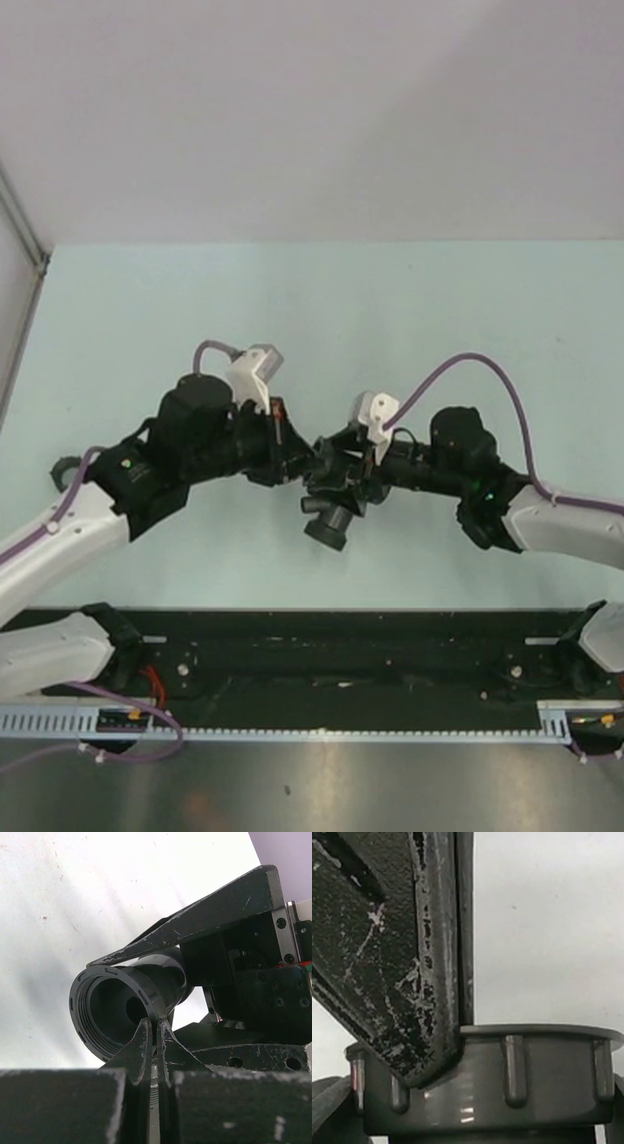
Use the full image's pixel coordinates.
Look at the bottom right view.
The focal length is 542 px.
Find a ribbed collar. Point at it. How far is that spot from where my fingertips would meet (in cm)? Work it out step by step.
Where the fingertips would meet: pixel (486, 1088), depth ≈ 14.9 cm
Ribbed collar: pixel (514, 1072), depth ≈ 11.0 cm
Forward = object depth - fingertip depth = 11.0 - 14.9 = -3.9 cm
Right of the fingertips ≈ 0.6 cm
Down from the fingertips ≈ -0.8 cm
Straight-line distance = sqrt(forward^2 + right^2 + down^2) = sqrt((-3.9)^2 + 0.6^2 + (-0.8)^2) = 4.0 cm
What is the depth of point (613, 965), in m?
0.362
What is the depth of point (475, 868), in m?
0.411
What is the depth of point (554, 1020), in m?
0.338
